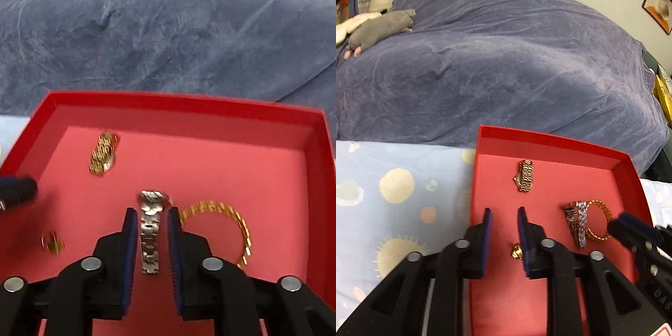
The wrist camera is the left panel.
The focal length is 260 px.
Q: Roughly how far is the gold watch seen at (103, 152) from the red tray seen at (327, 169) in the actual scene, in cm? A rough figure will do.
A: about 17 cm
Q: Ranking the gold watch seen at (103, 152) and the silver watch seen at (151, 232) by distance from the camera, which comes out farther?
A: the gold watch
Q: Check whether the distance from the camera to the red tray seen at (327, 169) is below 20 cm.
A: yes
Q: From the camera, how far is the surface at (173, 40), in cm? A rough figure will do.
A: about 57 cm
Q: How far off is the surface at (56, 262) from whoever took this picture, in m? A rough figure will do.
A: about 0.17 m
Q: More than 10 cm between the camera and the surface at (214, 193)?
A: yes
